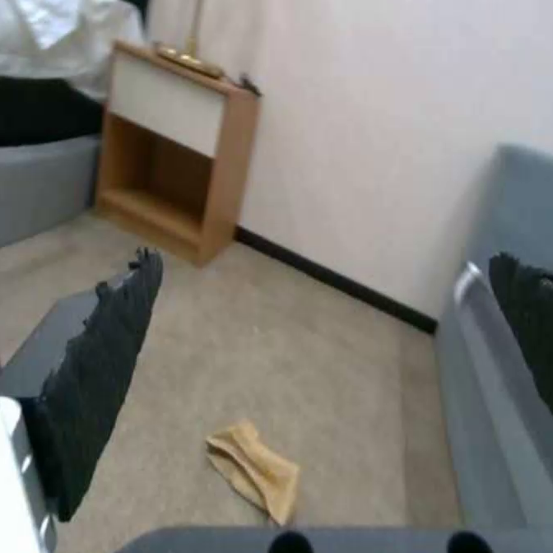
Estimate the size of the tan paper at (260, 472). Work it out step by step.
Physical size ≈ 17.1 cm
Edge pixels: (216, 432), (294, 503)
Apparent size = sqrt((294 - 216)^2 + (503 - 432)^2) = 105 px
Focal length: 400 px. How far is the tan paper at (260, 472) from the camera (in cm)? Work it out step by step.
Distance = focal length * physical size / apparent size = 400 * 17.1 / 105 = 65.1 cm
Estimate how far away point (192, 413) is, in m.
0.80
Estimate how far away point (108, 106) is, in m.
1.26
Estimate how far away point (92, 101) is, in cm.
127.2
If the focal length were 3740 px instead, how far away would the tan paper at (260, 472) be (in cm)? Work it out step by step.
Distance = focal length * physical size / apparent size = 3740 * 17.1 / 105 = 609.1 cm
